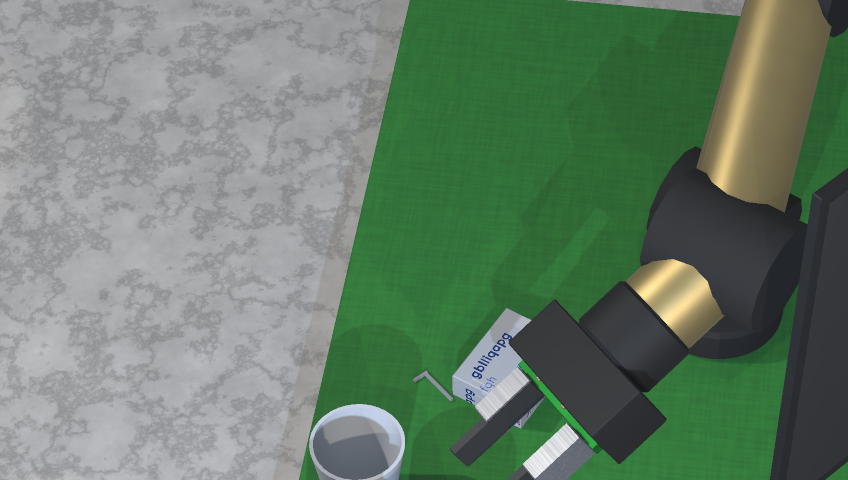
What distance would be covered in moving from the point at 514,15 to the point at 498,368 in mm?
443

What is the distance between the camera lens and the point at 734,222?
169.8 centimetres

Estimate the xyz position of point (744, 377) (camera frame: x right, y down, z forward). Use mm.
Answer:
(268, 115, 1989)

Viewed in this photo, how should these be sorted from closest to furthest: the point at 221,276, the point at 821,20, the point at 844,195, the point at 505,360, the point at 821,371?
1. the point at 844,195
2. the point at 821,371
3. the point at 821,20
4. the point at 505,360
5. the point at 221,276

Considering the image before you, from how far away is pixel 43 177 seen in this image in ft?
10.24

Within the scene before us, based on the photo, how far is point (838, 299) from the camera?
1594mm

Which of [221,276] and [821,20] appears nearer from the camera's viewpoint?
[821,20]

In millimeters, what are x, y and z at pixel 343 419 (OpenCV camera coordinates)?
(-64, 142, 1887)

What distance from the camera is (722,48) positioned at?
223.8cm

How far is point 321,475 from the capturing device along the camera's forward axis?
1852 mm

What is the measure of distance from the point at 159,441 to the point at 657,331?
4.097 feet

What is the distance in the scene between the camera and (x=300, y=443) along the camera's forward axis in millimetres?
2835

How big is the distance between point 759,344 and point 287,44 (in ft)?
4.59

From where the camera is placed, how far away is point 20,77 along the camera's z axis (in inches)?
127.56

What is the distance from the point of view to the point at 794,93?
5.738 feet

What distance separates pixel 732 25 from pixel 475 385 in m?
0.51

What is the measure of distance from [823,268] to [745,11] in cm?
31.1

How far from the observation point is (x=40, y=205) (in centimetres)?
308.9

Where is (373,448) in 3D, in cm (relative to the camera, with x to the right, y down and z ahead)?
(-4.1, 16.7, 190.9)

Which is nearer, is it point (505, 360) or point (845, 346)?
point (845, 346)

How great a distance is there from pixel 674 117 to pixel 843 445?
500mm

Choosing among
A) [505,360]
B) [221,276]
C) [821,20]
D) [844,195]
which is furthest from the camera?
[221,276]

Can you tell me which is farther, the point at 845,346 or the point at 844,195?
the point at 845,346
